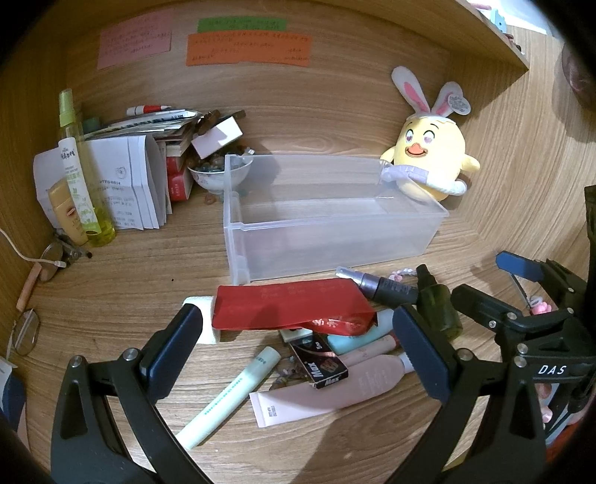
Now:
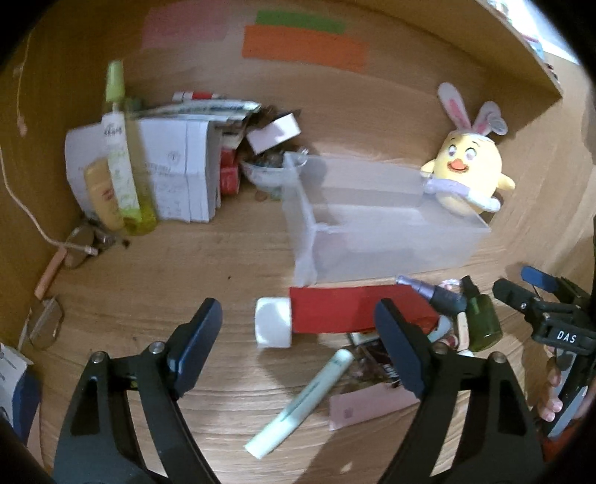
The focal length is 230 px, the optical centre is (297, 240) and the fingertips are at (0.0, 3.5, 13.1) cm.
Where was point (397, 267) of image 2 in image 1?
[345, 260]
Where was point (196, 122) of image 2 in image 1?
[135, 137]
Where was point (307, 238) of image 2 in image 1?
[228, 239]
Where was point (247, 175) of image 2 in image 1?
[196, 180]
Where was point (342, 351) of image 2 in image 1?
[268, 348]
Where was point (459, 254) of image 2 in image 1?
[418, 242]
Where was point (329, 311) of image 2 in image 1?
[254, 308]
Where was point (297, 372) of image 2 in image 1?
[226, 369]
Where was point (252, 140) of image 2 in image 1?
[196, 147]
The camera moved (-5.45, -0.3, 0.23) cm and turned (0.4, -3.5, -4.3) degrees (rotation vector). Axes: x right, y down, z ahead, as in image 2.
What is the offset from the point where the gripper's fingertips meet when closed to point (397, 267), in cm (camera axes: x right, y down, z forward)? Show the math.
Match in image 1: (345, 260)
Lens distortion: too large to triangulate
Estimated depth ≈ 23.6 cm
Right of the camera ≈ 11.1 cm
Down from the camera ≈ 2.9 cm
Offset = (right, down, depth) - fingertips = (11.1, 2.9, 23.6) - (0.0, 3.5, 13.1) = (11.1, -0.6, 10.5) cm
Would closing now pinch that exact spot? no
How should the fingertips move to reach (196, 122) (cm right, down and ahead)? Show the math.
Match in image 1: (135, 137)
Lens distortion: too large to triangulate
Estimated depth ≈ 19.6 cm
Right of the camera ≈ -10.3 cm
Down from the camera ≈ -12.1 cm
Offset = (right, down, depth) - fingertips = (-10.3, -12.1, 19.6) - (0.0, 3.5, 13.1) = (-10.3, -15.6, 6.5) cm
Would closing now pinch that exact spot? no
